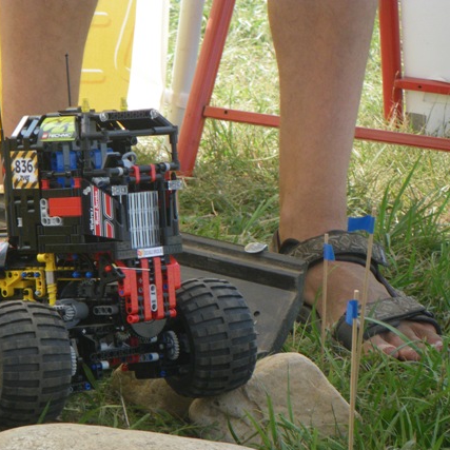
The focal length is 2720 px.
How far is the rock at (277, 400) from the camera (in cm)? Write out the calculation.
Opposite edges: (189, 419), (347, 401)
Real span ≈ 14.3 cm
Span in the image = sqrt((347 - 189)^2 + (419 - 401)^2) = 159 px
Depth = focal length * real span / span in the image = 2720 * 14.3 / 159 = 244.6 cm
